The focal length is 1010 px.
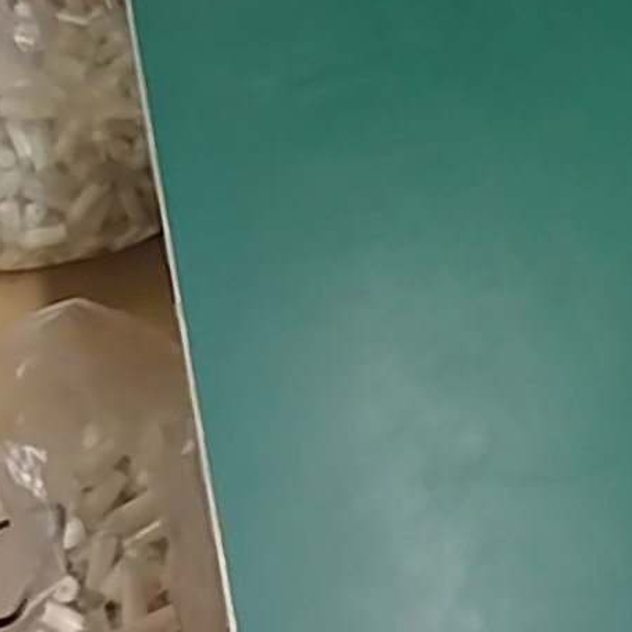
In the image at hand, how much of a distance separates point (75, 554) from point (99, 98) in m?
0.41

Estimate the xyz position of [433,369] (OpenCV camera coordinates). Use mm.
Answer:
(32, 14, 273)

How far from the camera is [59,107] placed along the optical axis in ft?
3.18

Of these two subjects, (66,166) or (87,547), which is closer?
(87,547)

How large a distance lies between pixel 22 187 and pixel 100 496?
33.7 centimetres

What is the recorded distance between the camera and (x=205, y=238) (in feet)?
0.96

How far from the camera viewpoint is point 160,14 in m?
0.34

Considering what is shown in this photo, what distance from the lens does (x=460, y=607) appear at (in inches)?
9.49

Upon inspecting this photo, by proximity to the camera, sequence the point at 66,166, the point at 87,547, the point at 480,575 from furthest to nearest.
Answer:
the point at 66,166 > the point at 87,547 > the point at 480,575

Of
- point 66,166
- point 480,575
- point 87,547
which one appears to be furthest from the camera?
point 66,166

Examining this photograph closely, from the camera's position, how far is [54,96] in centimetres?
96.2

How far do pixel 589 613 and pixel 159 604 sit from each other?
611 millimetres

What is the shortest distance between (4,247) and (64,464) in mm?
307

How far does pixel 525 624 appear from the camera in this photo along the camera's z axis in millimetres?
239

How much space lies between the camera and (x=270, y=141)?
31.2cm

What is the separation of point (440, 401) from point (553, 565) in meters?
0.05

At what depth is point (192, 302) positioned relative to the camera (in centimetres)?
27.8

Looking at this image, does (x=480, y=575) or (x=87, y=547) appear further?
(x=87, y=547)

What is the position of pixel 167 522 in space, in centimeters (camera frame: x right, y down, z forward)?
(-12.3, 17.3, 87.4)

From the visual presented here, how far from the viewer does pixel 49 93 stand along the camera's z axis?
963mm

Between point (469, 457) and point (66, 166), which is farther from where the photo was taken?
point (66, 166)

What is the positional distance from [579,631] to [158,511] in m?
0.67

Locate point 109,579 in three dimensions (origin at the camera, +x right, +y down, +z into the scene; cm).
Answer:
(-16.2, 20.8, 83.1)
